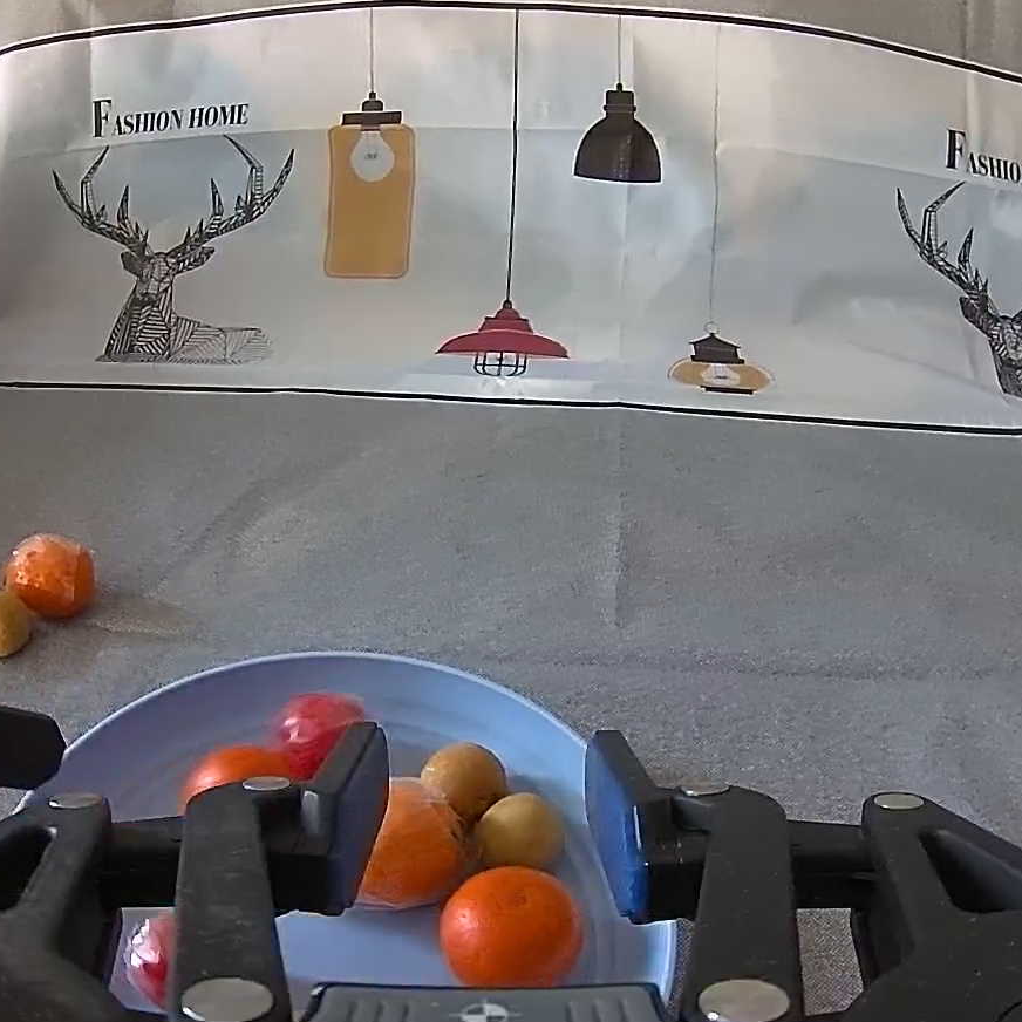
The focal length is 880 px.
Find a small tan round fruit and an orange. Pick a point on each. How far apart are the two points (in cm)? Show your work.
Small tan round fruit: pixel (467, 772), depth ≈ 26.5 cm
Orange: pixel (511, 926), depth ≈ 21.2 cm
Offset in the image plane ≈ 3.1 cm
Depth offset = 26.5 - 21.2 = 5.3 cm
Distance = √(offset in the image plane² + depth offset²) = √(3.1² + 5.3²) = 6.1 cm
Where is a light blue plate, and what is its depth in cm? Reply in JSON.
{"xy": [141, 751], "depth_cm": 27.3}
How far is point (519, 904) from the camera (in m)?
0.215
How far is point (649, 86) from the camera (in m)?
0.524
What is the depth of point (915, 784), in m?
0.283
